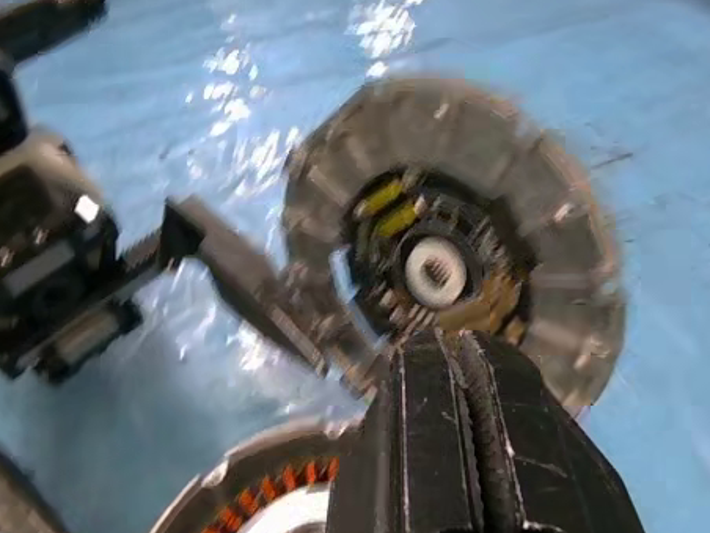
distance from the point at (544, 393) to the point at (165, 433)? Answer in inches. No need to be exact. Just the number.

6

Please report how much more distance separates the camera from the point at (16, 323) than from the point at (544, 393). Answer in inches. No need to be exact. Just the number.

4

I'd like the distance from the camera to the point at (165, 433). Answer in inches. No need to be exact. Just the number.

8

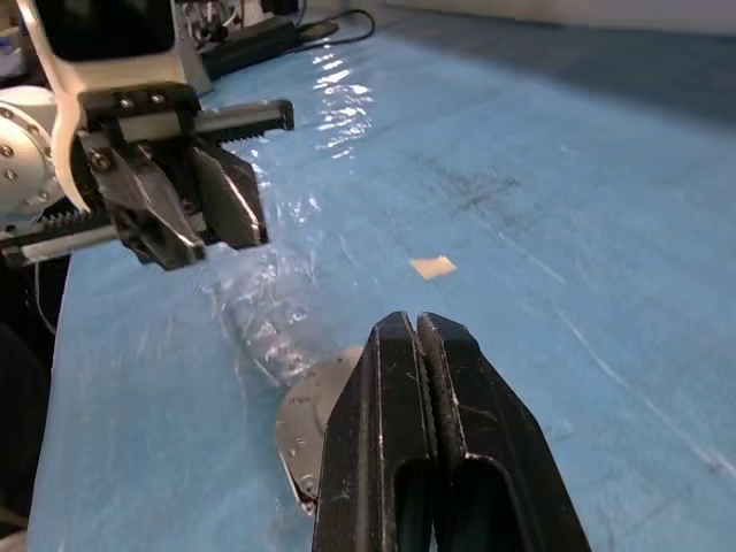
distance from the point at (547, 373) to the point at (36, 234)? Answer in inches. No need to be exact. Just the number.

9

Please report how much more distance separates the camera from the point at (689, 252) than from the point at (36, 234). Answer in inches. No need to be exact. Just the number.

3

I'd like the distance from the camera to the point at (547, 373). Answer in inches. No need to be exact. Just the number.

9

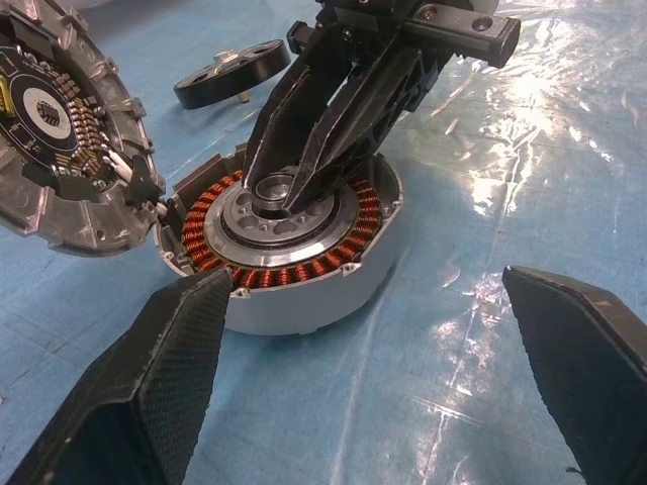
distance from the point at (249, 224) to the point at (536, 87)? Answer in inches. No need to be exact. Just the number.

8

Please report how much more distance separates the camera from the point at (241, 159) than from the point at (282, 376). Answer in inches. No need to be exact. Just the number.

2

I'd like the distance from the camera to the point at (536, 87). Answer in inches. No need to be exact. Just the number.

9

